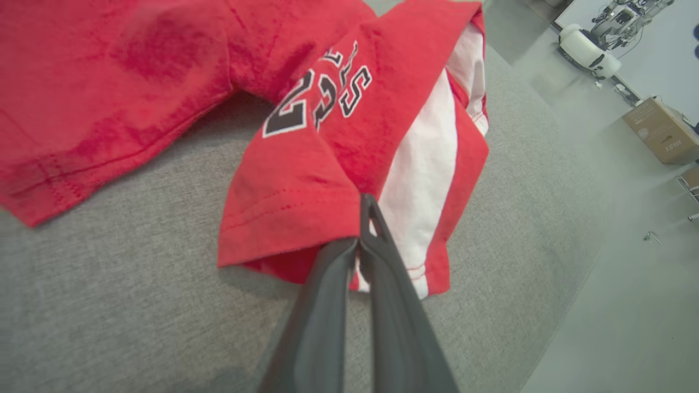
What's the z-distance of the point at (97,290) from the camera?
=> Approximately 92 mm.
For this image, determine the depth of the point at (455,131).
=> It's 145 mm away.
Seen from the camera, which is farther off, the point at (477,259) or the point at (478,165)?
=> I think the point at (477,259).
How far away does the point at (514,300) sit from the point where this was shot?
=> Roughly 180 mm.
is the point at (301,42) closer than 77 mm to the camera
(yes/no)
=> no
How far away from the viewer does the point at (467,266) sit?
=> Somewhere near 175 mm.
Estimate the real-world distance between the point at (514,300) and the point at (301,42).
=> About 209 mm apart.
